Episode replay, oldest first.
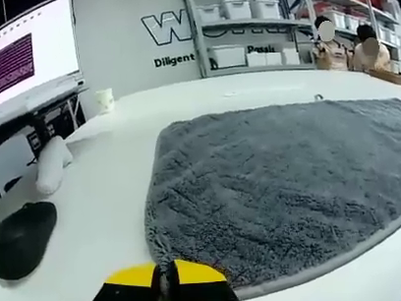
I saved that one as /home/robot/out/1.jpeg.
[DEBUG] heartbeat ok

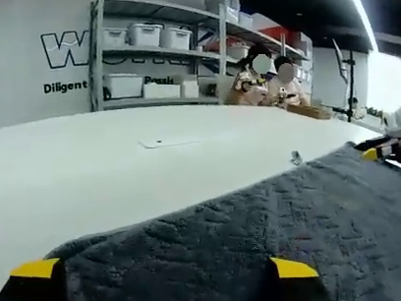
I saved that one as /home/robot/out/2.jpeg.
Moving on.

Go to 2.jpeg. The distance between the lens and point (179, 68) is 2858 millimeters.
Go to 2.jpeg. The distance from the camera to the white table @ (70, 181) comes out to 202 millimeters.
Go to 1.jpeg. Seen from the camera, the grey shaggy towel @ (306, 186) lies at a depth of 164 millimeters.
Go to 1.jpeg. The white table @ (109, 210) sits 177 millimeters from the camera.
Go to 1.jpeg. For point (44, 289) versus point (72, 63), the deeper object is point (72, 63).
